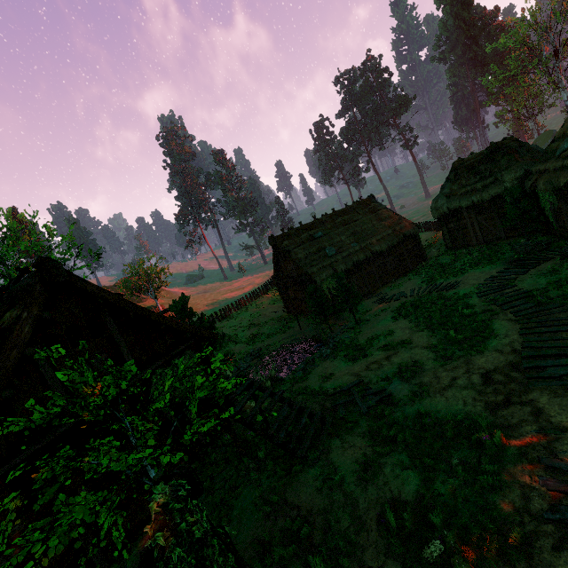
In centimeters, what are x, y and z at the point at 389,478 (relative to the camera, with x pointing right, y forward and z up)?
(238, 641, -440)

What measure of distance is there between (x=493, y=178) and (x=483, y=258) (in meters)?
5.68

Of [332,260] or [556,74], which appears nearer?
[332,260]

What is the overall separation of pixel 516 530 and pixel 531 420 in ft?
8.64

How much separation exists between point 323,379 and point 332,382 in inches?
27.3

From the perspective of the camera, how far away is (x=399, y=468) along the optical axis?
650 cm

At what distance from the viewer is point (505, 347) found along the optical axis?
30.2 feet

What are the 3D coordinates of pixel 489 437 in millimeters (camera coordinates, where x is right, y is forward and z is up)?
(4372, 6043, -3258)

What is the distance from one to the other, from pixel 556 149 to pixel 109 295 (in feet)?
74.0

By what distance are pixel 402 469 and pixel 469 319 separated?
762 cm

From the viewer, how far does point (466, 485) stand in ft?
17.5

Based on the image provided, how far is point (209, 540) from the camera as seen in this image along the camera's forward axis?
3709 millimetres

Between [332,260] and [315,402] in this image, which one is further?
[332,260]

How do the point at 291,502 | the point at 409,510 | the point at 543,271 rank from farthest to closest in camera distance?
1. the point at 543,271
2. the point at 291,502
3. the point at 409,510

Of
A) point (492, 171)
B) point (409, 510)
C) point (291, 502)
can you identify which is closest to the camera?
point (409, 510)

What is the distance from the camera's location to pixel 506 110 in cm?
5503

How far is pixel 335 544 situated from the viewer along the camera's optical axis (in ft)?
18.6

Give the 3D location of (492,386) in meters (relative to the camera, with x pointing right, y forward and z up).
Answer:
(5.74, 7.84, -2.83)

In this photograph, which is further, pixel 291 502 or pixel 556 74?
pixel 556 74

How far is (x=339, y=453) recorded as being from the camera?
7578 mm

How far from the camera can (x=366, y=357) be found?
12.9 metres

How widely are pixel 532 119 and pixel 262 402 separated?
248 feet

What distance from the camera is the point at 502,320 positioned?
35.1 ft
